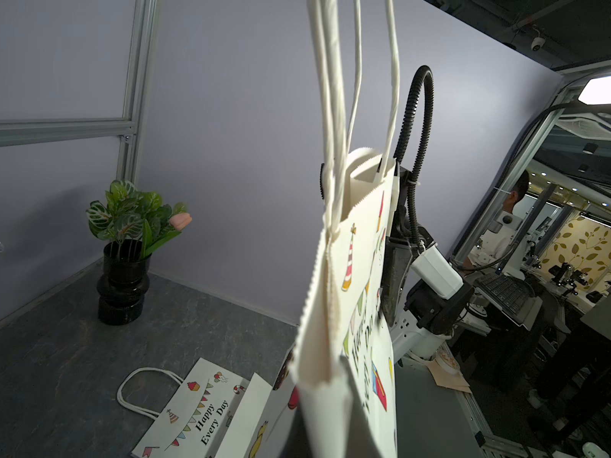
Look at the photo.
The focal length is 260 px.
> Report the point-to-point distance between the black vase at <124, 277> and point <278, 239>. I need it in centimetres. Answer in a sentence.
The 3D distance between the black vase at <124, 277> and point <278, 239> comes to 38.6 cm.
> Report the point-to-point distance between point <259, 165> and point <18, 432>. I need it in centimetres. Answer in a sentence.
The 3D distance between point <259, 165> and point <18, 432> comes to 65.1 cm.
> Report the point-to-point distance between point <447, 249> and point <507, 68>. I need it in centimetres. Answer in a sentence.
The 3D distance between point <447, 249> and point <507, 68> comes to 47.8 cm.
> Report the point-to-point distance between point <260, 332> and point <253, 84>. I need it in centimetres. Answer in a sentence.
The 3D distance between point <260, 332> and point <253, 84> comes to 65.7 cm.
